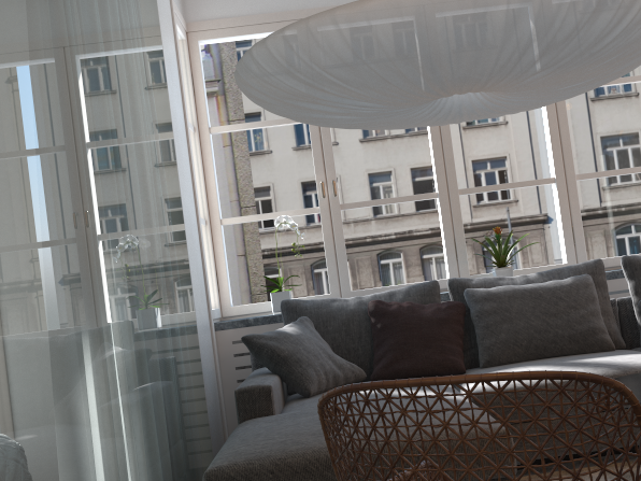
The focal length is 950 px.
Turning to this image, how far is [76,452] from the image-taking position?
7.54 feet

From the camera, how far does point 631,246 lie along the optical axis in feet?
173

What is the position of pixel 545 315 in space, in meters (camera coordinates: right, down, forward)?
(1.10, 0.37, 4.58)

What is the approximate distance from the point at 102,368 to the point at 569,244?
11.4 ft

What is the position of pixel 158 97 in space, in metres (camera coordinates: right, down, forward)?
(-0.71, -0.63, 4.25)

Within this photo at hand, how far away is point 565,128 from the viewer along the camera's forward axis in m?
5.47

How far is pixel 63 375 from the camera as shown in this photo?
7.47 feet

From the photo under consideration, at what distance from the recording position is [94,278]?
2683 mm

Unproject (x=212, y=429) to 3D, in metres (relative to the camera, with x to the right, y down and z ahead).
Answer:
(-0.51, 0.90, 4.55)

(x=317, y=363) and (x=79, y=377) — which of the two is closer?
(x=79, y=377)

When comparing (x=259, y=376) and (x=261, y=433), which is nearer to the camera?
(x=261, y=433)

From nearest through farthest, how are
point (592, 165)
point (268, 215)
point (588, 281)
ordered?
1. point (588, 281)
2. point (268, 215)
3. point (592, 165)

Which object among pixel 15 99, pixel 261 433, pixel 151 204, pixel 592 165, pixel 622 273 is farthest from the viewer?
pixel 592 165

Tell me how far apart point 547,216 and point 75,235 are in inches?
2222

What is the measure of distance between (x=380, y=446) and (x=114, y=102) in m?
1.46

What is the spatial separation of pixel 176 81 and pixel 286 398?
1700 millimetres

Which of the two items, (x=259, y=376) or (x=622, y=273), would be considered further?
(x=622, y=273)

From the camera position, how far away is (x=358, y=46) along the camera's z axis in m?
2.58

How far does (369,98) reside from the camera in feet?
9.41

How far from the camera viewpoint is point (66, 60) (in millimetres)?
2697

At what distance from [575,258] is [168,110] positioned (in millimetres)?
2482

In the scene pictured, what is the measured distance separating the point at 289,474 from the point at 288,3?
3.35m

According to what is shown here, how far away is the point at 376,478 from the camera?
289cm
